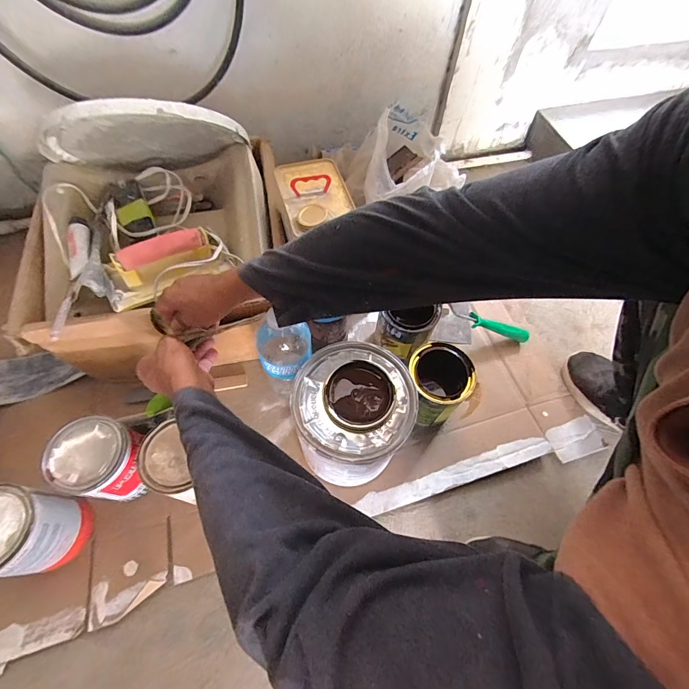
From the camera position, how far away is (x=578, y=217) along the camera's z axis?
242 mm

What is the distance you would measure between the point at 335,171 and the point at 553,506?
2.271 feet

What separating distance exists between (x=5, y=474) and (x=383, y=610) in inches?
28.13

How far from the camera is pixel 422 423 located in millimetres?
649

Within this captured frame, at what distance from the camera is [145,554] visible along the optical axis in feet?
1.806

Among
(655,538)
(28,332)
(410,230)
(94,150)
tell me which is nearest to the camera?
(655,538)

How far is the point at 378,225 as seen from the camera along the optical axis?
1.101ft

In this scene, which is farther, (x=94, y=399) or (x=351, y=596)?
(x=94, y=399)

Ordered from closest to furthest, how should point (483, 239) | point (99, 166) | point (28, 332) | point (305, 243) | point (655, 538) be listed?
point (655, 538) → point (483, 239) → point (305, 243) → point (28, 332) → point (99, 166)

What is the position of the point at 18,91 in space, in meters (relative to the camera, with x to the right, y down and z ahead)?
(-0.615, -0.476, 0.694)

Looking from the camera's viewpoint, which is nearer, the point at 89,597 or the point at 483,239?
the point at 483,239

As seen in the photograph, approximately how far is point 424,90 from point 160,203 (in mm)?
731

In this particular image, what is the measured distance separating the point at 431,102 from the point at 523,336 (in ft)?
2.233

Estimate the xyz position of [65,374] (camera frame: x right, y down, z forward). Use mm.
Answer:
(-534, 59, 702)

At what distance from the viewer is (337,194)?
1.945 ft

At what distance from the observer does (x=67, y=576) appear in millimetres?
542

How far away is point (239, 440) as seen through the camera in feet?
1.157

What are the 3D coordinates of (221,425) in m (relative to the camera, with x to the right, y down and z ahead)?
(-0.122, 0.082, 0.362)

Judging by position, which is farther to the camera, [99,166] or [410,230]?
[99,166]

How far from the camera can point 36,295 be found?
552 millimetres

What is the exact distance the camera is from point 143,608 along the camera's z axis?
0.521m

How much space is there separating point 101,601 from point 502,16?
133.8 cm

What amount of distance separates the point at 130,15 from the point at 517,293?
0.819m
